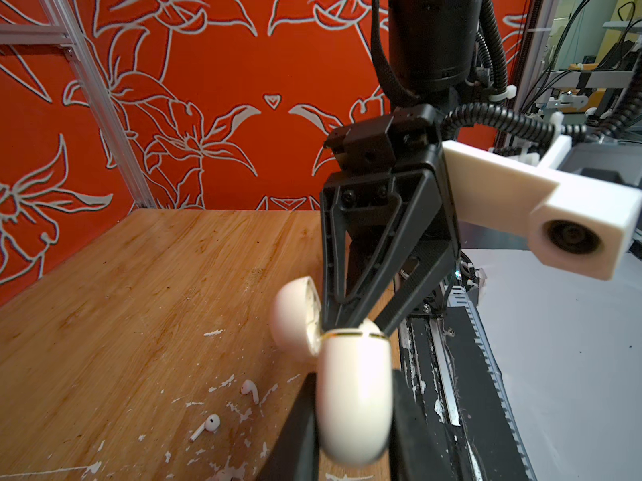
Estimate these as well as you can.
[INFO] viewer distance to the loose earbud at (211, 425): 34.5 cm
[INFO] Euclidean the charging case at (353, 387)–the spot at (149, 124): 90.1 cm
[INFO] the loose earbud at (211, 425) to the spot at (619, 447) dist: 46.4 cm
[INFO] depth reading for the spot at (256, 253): 61.4 cm
